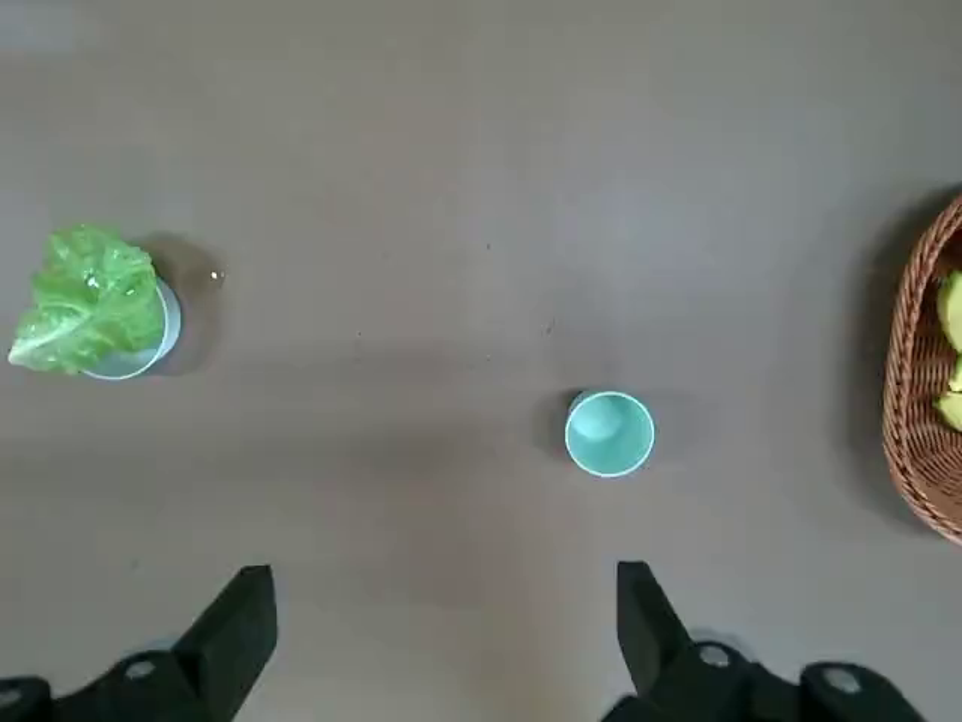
Prompt: If the lettuce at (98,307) were packed so it is in the same image column as the pale mint-green cylindrical cup, would that mean pushing it left?
Options: no | yes
Response: no

Prompt: If the arms must not cross, with one working from the image's left and the other from its right, which object goes to the left arm, the lettuce or the pale mint-green cylindrical cup?
Options: the lettuce | the pale mint-green cylindrical cup
Response: the lettuce

Prompt: Reading the picture as a north-up map, is the pale mint-green cylindrical cup further south than the lettuce?
Options: no | yes
Response: yes

